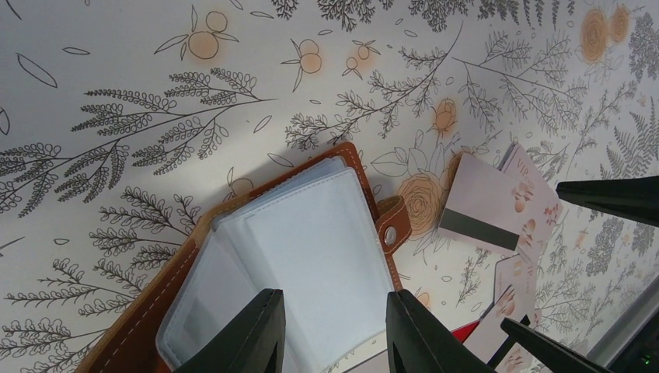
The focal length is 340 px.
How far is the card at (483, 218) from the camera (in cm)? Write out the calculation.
Real span ≈ 5.4 cm
Edges: (474, 245), (500, 171)
Span in the image = √((500 - 474)² + (245 - 171)²) = 78 px
Depth = focal length × real span / span in the image = 340 × 5.4 / 78 = 23.5 cm
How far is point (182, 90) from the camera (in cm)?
13.3
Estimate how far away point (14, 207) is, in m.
0.11
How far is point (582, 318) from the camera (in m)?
0.34
